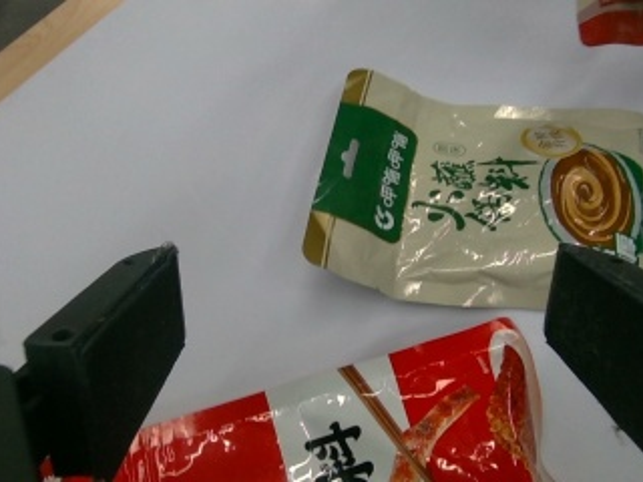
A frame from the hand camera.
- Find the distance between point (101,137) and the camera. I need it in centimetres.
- 29.2 centimetres
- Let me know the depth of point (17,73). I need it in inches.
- 14.2 inches
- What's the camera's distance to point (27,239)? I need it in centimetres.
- 26.5 centimetres
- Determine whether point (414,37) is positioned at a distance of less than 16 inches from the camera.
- yes
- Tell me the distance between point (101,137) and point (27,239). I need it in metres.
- 0.081 metres
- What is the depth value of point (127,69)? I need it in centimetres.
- 31.6 centimetres
